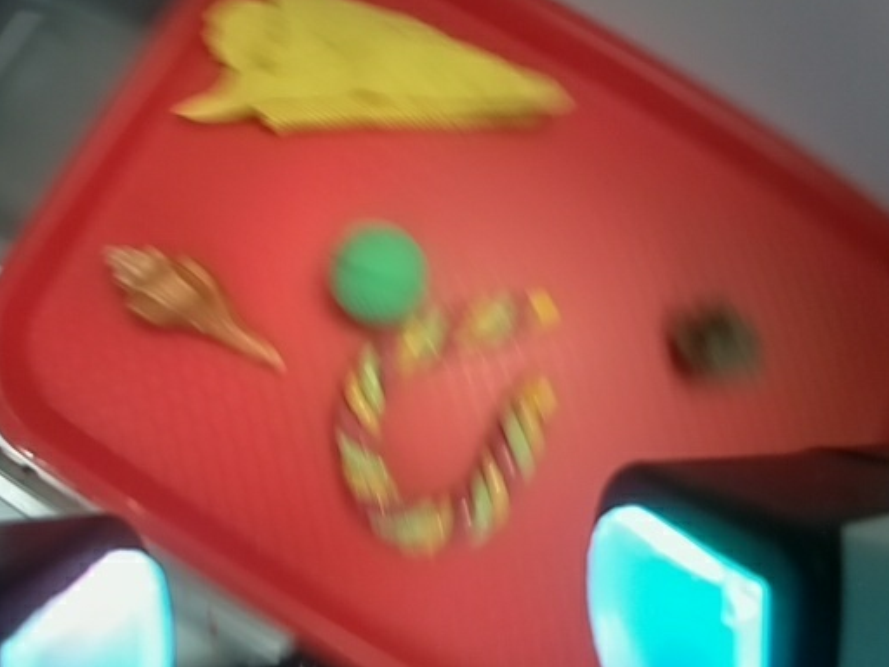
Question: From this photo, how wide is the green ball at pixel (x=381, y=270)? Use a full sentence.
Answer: To fit around the green ball at pixel (x=381, y=270), the fingers should spread 1.5 inches.

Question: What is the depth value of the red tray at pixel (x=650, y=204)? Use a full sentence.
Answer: The camera depth at the red tray at pixel (x=650, y=204) is 10.2 inches.

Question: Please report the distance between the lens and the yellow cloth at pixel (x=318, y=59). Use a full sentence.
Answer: The yellow cloth at pixel (x=318, y=59) sits 10.0 inches from the camera.

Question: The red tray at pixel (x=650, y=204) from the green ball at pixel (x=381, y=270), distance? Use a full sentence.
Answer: From the red tray at pixel (x=650, y=204) to the green ball at pixel (x=381, y=270) it is 5.2 inches.

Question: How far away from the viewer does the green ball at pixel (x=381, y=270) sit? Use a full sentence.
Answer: From where the picture was taken, the green ball at pixel (x=381, y=270) is about 8.6 inches away.

